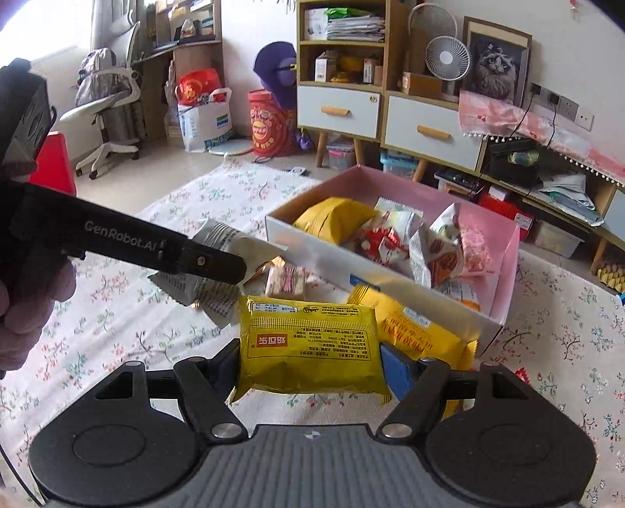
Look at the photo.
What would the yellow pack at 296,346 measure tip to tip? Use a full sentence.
Based on the photo, the length of the yellow pack at 296,346 is estimated at 6.1 cm.
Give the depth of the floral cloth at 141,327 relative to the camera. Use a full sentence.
As far as I can tell, the floral cloth at 141,327 is 24.2 cm from the camera.
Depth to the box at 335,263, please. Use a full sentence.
The depth of the box at 335,263 is 26.1 cm.
